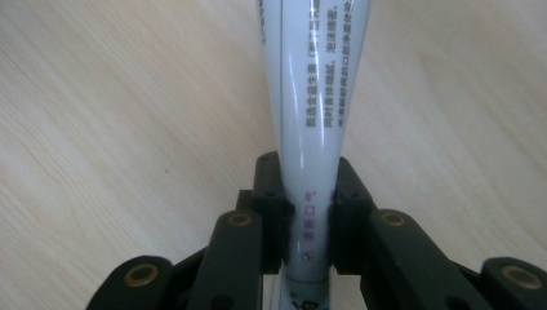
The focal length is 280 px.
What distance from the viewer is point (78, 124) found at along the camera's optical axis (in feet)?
0.483

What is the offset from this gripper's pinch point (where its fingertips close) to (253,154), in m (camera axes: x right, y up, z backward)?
(-0.019, 0.007, -0.033)

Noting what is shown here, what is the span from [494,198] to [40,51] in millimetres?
249

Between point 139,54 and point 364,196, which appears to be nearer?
point 364,196

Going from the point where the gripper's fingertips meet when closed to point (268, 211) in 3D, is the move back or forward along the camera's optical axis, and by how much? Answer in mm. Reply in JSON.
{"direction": "back", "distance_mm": 38}

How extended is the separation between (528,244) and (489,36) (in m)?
0.109

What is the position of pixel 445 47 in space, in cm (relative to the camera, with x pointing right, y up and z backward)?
(8.8, 5.5, -14.2)

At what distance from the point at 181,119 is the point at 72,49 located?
6.8 cm

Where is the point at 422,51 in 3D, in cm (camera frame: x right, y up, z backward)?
(7.6, 5.3, -14.2)

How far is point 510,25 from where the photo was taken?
0.141 meters

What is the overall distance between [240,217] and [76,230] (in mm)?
128

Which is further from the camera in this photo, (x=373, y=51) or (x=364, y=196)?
(x=373, y=51)

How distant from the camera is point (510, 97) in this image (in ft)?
0.466

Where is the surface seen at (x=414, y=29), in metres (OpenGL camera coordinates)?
(0.072, 0.064, -0.142)

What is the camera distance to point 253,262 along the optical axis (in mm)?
55

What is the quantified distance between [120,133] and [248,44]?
8.1 cm

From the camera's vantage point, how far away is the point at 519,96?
0.142 meters

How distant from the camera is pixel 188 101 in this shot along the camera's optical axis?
0.145 m

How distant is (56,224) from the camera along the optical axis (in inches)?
5.89

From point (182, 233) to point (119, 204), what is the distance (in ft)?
0.121

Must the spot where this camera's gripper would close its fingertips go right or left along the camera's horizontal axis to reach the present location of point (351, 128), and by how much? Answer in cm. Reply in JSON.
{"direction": "right", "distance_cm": 3.2}

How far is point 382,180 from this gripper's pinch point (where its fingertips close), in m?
0.058

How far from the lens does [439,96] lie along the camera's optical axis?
143 millimetres

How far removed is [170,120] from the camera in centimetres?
14.6
